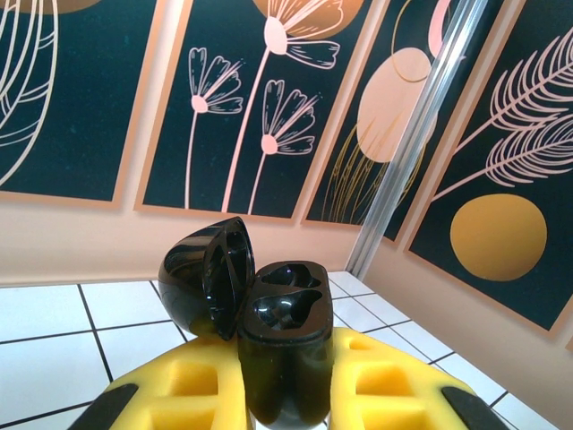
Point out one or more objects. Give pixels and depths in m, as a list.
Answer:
- black charging case (278, 337): 0.067 m

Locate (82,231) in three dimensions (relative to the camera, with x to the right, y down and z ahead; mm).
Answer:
(-282, 20, 492)

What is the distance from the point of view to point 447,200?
79.1 centimetres

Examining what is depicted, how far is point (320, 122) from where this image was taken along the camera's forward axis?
2.203 feet

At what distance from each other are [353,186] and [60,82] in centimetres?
58.9

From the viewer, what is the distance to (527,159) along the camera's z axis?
68.0 cm

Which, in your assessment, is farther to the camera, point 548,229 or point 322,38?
point 548,229

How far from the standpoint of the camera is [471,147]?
29.94 inches

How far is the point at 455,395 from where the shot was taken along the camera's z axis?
60mm

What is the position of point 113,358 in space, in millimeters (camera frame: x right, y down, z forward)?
(-189, 156, 387)

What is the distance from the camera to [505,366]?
2.225ft

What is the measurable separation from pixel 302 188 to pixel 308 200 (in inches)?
1.44

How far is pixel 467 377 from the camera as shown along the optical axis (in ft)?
1.980

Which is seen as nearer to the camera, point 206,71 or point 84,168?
point 84,168

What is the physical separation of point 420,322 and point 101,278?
2.186 ft

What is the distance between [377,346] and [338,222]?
77.1 cm

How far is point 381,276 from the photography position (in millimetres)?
895

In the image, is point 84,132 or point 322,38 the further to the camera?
point 322,38
